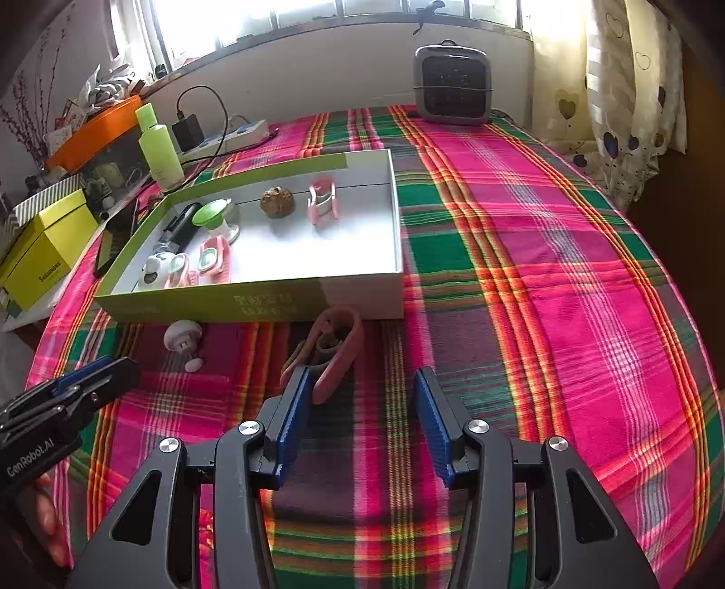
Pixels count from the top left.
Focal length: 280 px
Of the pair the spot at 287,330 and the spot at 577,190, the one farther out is the spot at 577,190.
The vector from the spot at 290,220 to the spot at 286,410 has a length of 17.0 cm.
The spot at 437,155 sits 27.2 cm from the camera.
